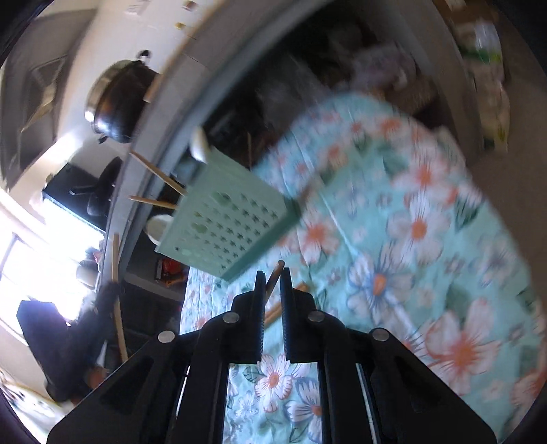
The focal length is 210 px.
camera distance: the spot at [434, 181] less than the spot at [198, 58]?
Yes.

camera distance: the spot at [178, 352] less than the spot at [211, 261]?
Yes.

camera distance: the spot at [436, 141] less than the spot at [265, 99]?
Yes.

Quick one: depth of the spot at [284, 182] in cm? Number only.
34.3

